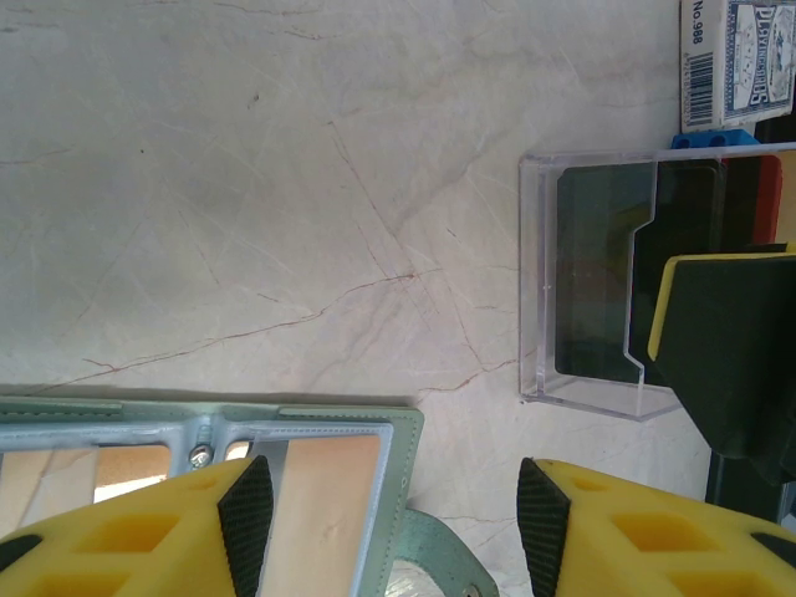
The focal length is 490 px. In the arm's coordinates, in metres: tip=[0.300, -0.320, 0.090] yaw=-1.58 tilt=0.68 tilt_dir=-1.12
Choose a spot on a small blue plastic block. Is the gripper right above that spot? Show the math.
Small blue plastic block: at (712, 137)
Spot straight below the gripper: (258, 384)
Offset right in the picture ≈ 0.217 m
Offset up in the picture ≈ 0.087 m
Picture right, in the arm's axes = (cos(yaw), sin(yaw)) = (cos(-1.58), sin(-1.58)) = (-0.009, -1.000)
Picture up, in the arm's axes = (-sin(yaw), cos(yaw)) = (1.000, -0.009)
Move = offset right × picture right + offset up × picture up = 0.217 × (-0.009, -1.000) + 0.087 × (1.000, -0.009) = (0.085, -0.218) m
Target = tip + move = (0.300, -0.320) + (0.085, -0.218) = (0.385, -0.538) m
Length of the move = √(0.085² + (-0.218)²) = 0.234 m
Lined up (within 0.02 m)? 0.234 ≥ 0.02, so no
